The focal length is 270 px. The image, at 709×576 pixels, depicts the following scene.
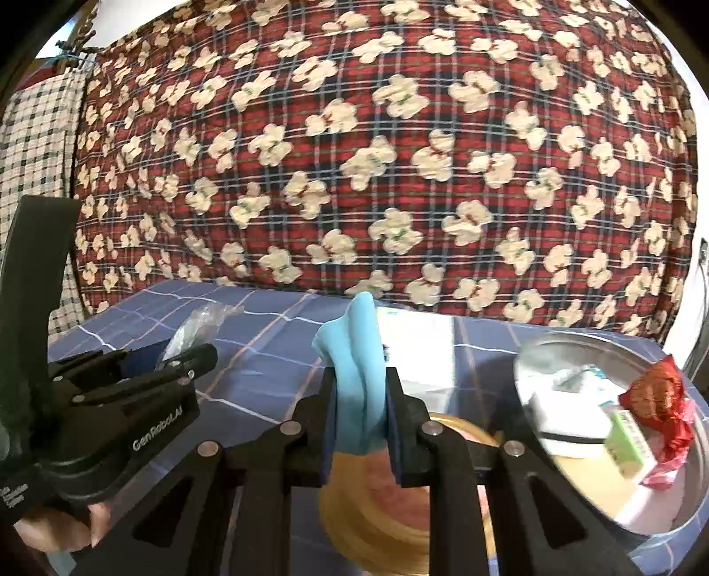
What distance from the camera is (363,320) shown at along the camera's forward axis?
0.402 feet

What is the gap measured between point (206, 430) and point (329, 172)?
361mm

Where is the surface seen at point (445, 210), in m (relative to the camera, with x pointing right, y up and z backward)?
(0.129, 0.140, -0.371)

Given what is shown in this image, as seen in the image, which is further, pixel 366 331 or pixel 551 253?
pixel 551 253

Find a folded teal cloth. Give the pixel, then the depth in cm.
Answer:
[356, 367], 11.6 cm

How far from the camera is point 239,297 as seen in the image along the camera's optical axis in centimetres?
44.4

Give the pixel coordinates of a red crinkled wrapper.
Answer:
(660,407)

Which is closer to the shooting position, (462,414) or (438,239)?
(462,414)

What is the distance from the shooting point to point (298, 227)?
412 millimetres

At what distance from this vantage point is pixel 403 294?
448 mm

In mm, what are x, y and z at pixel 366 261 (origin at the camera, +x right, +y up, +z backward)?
(14, 69, -425)

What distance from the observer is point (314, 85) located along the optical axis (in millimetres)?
307

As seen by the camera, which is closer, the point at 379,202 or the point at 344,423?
the point at 344,423

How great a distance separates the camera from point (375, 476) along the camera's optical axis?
12.1cm

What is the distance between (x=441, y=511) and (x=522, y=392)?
0.497 feet

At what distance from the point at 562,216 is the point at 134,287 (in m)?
0.990

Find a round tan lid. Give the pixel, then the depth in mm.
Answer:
(376, 509), 102 mm

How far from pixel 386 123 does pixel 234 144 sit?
249 mm

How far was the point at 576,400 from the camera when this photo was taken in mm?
142

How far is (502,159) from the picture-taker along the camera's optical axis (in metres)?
0.321
